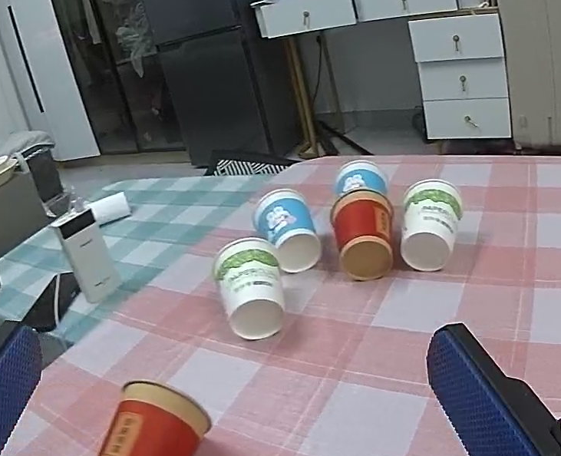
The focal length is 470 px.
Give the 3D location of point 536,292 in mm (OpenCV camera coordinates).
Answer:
(253, 66, 414)

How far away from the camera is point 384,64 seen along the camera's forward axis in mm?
2258

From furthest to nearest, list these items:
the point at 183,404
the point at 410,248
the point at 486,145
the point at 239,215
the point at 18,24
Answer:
the point at 18,24 → the point at 486,145 → the point at 239,215 → the point at 410,248 → the point at 183,404

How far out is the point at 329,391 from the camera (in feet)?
1.233

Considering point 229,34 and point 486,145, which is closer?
point 486,145

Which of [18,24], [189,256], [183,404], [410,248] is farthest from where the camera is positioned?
[18,24]

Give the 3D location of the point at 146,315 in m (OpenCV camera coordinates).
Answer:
(-0.155, 0.104, 0.531)

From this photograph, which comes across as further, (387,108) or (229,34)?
(387,108)

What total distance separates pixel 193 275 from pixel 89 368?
0.185m

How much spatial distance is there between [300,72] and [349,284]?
1.925 metres

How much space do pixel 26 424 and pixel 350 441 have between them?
30.5 centimetres

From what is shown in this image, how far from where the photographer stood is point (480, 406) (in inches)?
3.57

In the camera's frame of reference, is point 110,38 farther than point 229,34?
Yes

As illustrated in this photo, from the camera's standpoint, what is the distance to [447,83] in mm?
1702

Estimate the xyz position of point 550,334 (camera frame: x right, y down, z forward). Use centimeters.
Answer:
(24.0, 9.6, 36.1)

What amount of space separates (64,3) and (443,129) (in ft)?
7.502

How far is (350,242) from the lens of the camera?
485mm

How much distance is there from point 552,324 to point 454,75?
152.3cm

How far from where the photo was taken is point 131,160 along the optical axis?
9.231 feet

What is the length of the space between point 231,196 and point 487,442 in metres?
0.969

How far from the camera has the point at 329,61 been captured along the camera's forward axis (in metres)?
2.341

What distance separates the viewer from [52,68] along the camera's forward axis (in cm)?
269.2

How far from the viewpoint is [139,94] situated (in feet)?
8.369
